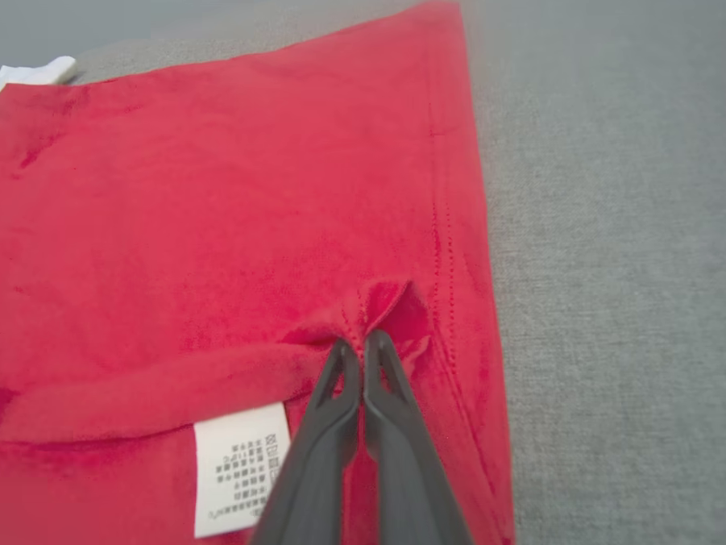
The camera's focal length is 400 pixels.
* **the surface at 318,175 distance from lens:** 0.164 meters.
* **the surface at 640,220 distance from viewpoint:** 0.127 meters.
* **estimated depth of the surface at 576,396:** 0.105 meters.
* **distance from camera to the surface at 577,150:** 0.147 meters.
* **the surface at 1,246 depth value:** 0.184 meters.
